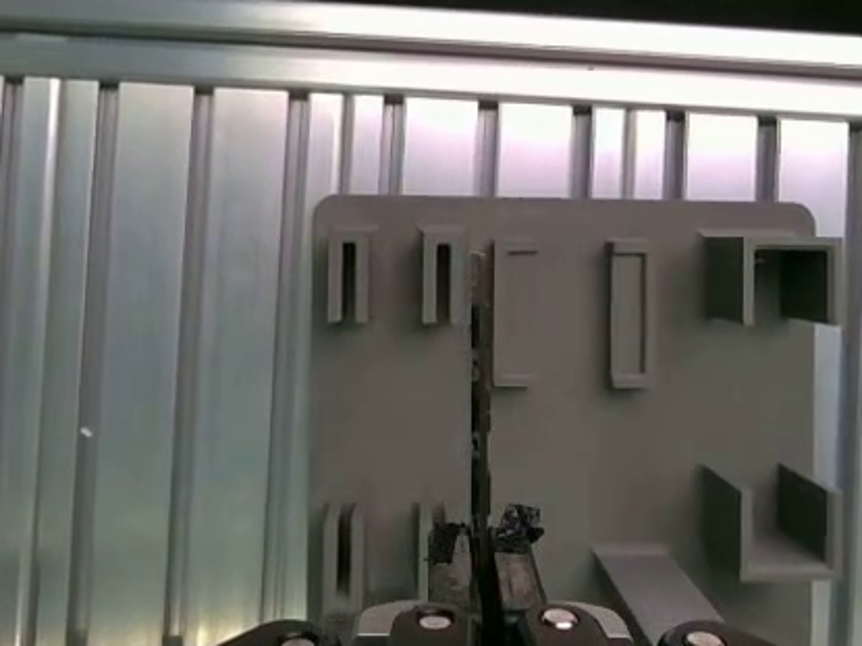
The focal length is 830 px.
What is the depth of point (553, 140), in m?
0.345
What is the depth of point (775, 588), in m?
0.335
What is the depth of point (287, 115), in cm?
34.3
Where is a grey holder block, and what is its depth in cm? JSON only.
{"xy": [794, 547], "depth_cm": 31.4}
